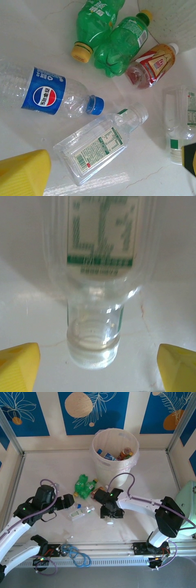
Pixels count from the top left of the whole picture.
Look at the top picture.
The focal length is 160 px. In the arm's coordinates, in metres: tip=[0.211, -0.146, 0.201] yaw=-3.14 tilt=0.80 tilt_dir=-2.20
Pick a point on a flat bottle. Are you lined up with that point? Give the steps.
Flat bottle: pixel (96, 147)
Spot straight below the gripper: (64, 139)
Offset right in the image ≈ 0.037 m
Offset up in the image ≈ -0.009 m
Image right, in the arm's axes = (cos(yaw), sin(yaw)) = (cos(-3.14), sin(-3.14)) = (-1.000, -0.002)
Image up, in the arm's axes = (-sin(yaw), cos(yaw)) = (0.002, -1.000)
Move = offset right · image right + offset up · image up = 0.037 · (-1.000, -0.002) + (-0.009) · (0.002, -1.000) = (-0.037, 0.009) m
New position = tip + move = (0.211, -0.146) + (-0.037, 0.009) = (0.174, -0.137) m
Distance to move = √((-0.037)² + 0.009²) = 0.038 m
Lined up (within 0.02 m)? 0.038 ≥ 0.02, so no
